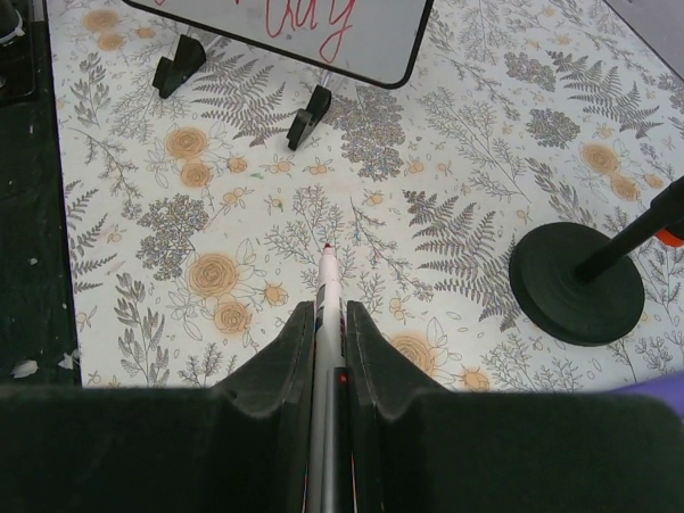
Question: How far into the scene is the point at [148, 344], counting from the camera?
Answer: About 13.3 inches

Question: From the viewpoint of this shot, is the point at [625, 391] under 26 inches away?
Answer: Yes

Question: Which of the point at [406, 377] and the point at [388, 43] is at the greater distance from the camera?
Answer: The point at [388, 43]

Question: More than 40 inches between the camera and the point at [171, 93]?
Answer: No

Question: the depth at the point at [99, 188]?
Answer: About 15.6 inches

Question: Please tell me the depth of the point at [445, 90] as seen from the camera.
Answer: About 19.6 inches

